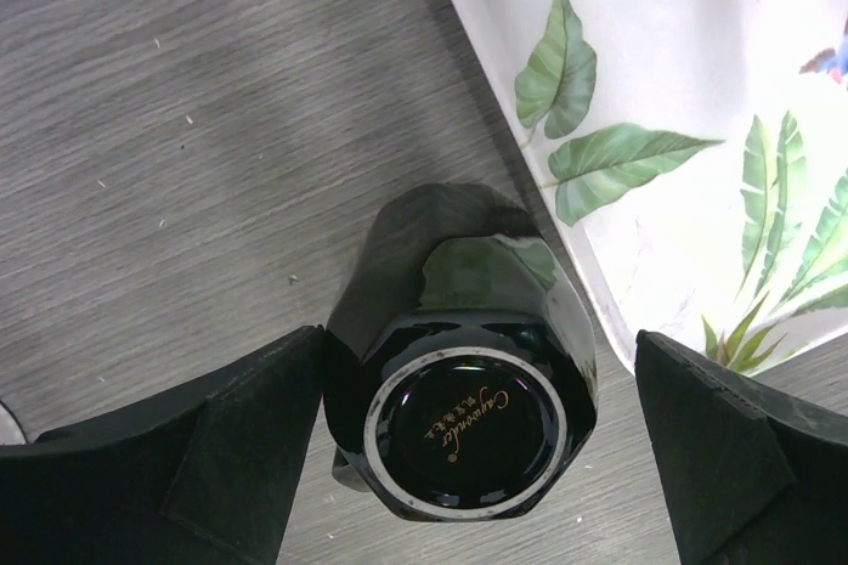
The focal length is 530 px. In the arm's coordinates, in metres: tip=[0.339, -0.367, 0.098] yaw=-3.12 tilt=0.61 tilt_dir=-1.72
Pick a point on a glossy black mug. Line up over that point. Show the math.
Glossy black mug: at (465, 407)
Spot straight below the gripper: (479, 339)
Offset right in the picture ≈ -0.007 m
Offset up in the picture ≈ -0.002 m
Picture right, in the arm's axes = (cos(yaw), sin(yaw)) = (cos(-3.12), sin(-3.12)) = (-1.000, -0.022)
Picture up, in the arm's axes = (-sin(yaw), cos(yaw)) = (0.022, -1.000)
Move = offset right * picture right + offset up * picture up = -0.007 * (-1.000, -0.022) + (-0.002) * (0.022, -1.000) = (0.007, 0.002) m
Goal = tip + move = (0.339, -0.367) + (0.007, 0.002) = (0.346, -0.365) m
Distance to move = sqrt(0.007^2 + 0.002^2) = 0.007 m
Lined up before moving (within 0.02 m)? 0.007 < 0.02, so yes
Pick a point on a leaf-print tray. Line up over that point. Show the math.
Leaf-print tray: at (702, 128)
Spot straight below the gripper: (479, 339)
Offset right in the picture ≈ 0.097 m
Offset up in the picture ≈ 0.059 m
Picture right, in the arm's axes = (cos(yaw), sin(yaw)) = (cos(-3.12), sin(-3.12)) = (-1.000, -0.022)
Picture up, in the arm's axes = (-sin(yaw), cos(yaw)) = (0.022, -1.000)
Move = offset right * picture right + offset up * picture up = 0.097 * (-1.000, -0.022) + 0.059 * (0.022, -1.000) = (-0.096, -0.061) m
Goal = tip + move = (0.339, -0.367) + (-0.096, -0.061) = (0.243, -0.428) m
Distance to move = sqrt((-0.096)^2 + (-0.061)^2) = 0.114 m
Lined up before moving (within 0.02 m)? 0.114 >= 0.02, so no
